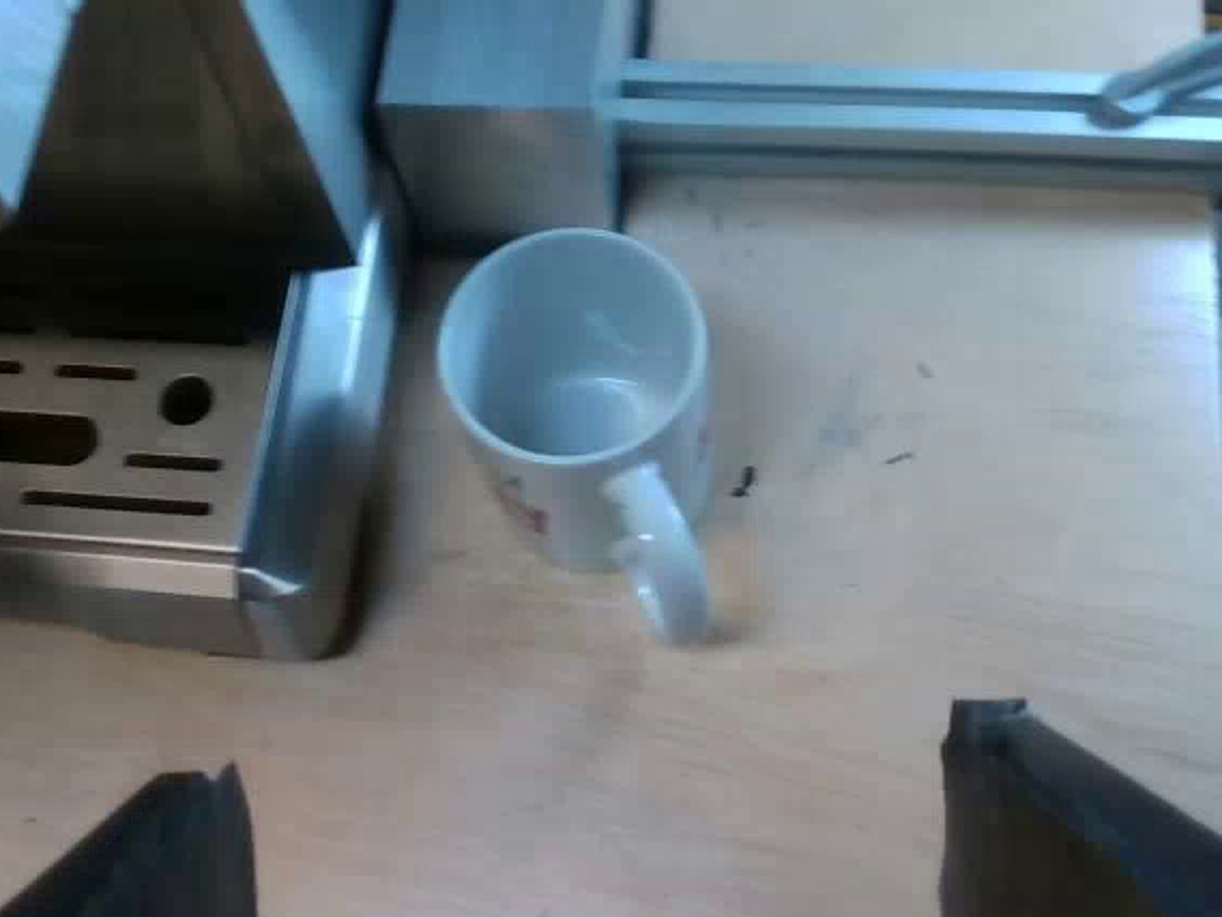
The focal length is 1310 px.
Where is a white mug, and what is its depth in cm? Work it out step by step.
Location: (578, 398)
Endpoints: (570, 230), (578, 568)
Apparent size = √((578 - 570)² + (568 - 230)²) = 338 px
True size ≈ 11.6 cm
Depth = focal length × true size / apparent size = 1310 × 11.6 / 338 = 45.0 cm
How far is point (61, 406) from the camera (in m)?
0.45
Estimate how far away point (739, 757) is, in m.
0.44
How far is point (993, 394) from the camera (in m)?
0.47
